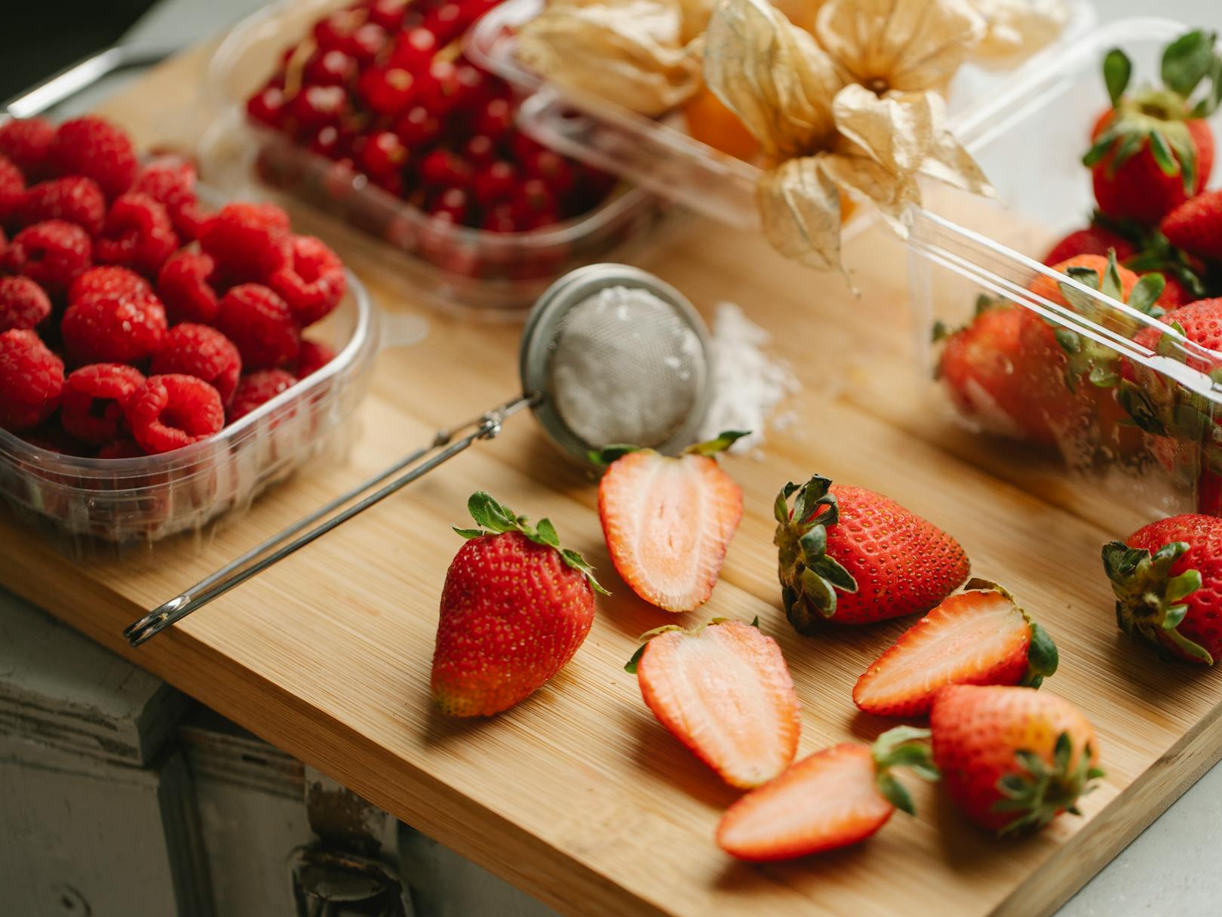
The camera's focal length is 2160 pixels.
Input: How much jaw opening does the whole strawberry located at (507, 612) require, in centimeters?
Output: About 3.0 cm, judging by the image.
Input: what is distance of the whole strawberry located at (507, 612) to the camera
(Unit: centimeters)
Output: Depth: 44.0 cm.
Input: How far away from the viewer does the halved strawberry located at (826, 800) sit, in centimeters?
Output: 41.7 cm, roughly.
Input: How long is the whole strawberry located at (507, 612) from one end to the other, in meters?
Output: It's about 0.043 m long.
